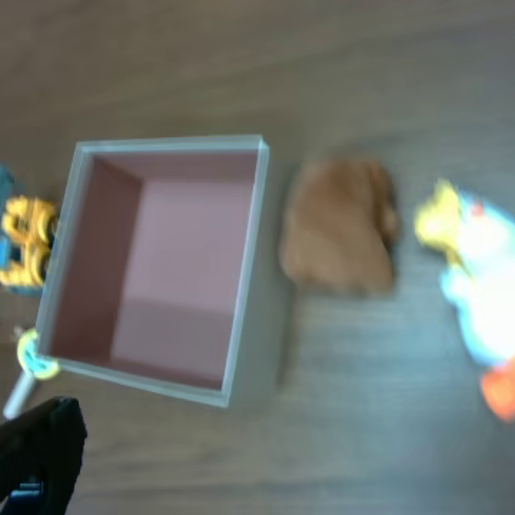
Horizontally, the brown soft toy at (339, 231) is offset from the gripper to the right.
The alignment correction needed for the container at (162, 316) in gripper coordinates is 13 centimeters to the left and 17 centimeters down.
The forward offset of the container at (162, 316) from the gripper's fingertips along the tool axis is 32 centimeters.
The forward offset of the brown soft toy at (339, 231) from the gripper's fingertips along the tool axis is 23 centimeters.
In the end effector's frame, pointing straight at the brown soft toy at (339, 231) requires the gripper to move down.
